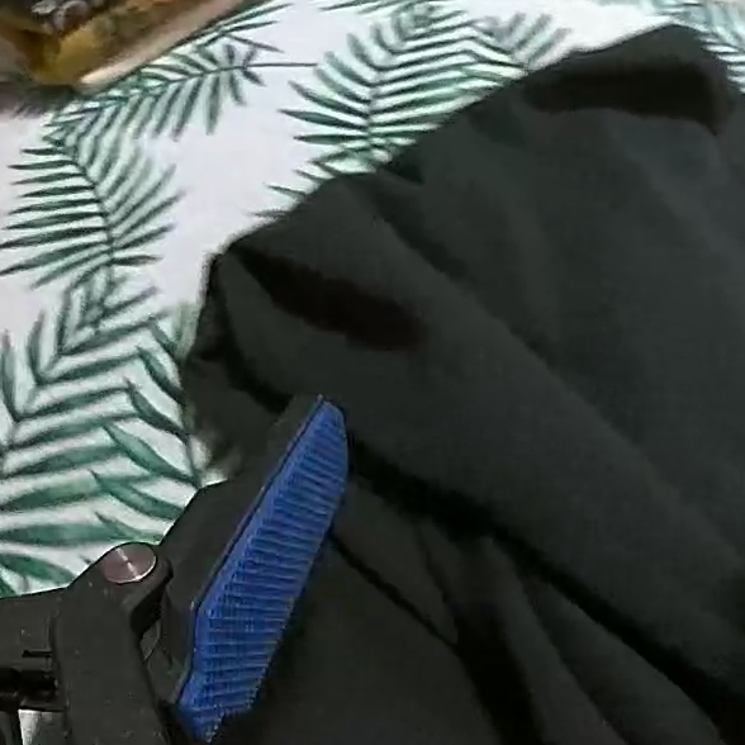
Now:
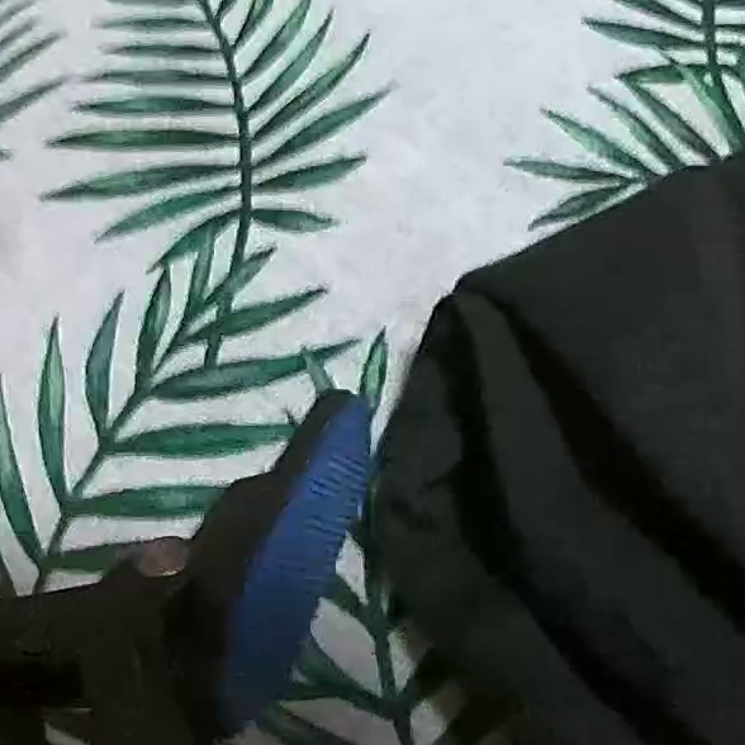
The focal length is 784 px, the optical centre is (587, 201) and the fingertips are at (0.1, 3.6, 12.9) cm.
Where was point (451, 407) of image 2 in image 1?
[215, 316]
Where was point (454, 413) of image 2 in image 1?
[216, 318]
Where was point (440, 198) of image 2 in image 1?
[215, 237]
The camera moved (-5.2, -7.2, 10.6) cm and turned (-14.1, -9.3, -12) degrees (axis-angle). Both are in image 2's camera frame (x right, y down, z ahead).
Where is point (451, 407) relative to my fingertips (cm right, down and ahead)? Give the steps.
Same point in image 1: (215, 316)
Lens distortion: large, but it mostly cancels out here
Without the rotation = (215, 316) rotated by (14.1, 9.3, 12) degrees = (364, 59)
Shift in y = 59 - 407 = -348 px
Pixels from centre = 59 - 201 = -142 px
Depth = (focal length * move down - pixels from centre * move ahead) / shift = (784 * (-7.2) - (-142) * 10.6) / (-348) = (-5644.8 - (-1505.2)) / (-348) = -4139.6 / (-348) = 11.9 cm
Right of the camera = (x - centre x) * depth / focal length = (451 - 587) * 11.9 / 784 = -2.1 cm
Down from the camera = (y - centre y) * depth / focal length = (407 - 201) * 11.9 / 784 = 3.1 cm
From the fingertips = (right, down, depth) - fingertips = (-2.1, 3.1, 11.9) - (0.1, 3.6, 12.9) = (-2.2, -0.5, -1.0) cm
Between the fingers? maybe
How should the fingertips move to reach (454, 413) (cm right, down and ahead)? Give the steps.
Same point in image 1: (216, 318)
Lens distortion: large, but it mostly cancels out here
Without the rotation = (216, 318) rotated by (14.1, 9.3, 12) degrees = (365, 61)
Shift in y = 61 - 413 = -352 px
Pixels from centre = 61 - 201 = -140 px
Depth = (focal length * move down - pixels from centre * move ahead) / shift = (784 * (-7.2) - (-140) * 10.6) / (-352) = (-5644.8 - (-1484)) / (-352) = -4160.8 / (-352) = 11.8 cm
Right of the camera = (x - centre x) * depth / focal length = (454 - 587) * 11.8 / 784 = -2.0 cm
Down from the camera = (y - centre y) * depth / focal length = (413 - 201) * 11.8 / 784 = 3.2 cm
From the fingertips = (right, down, depth) - fingertips = (-2.0, 3.2, 11.8) - (0.1, 3.6, 12.9) = (-2.1, -0.4, -1.1) cm
Between the fingers? maybe
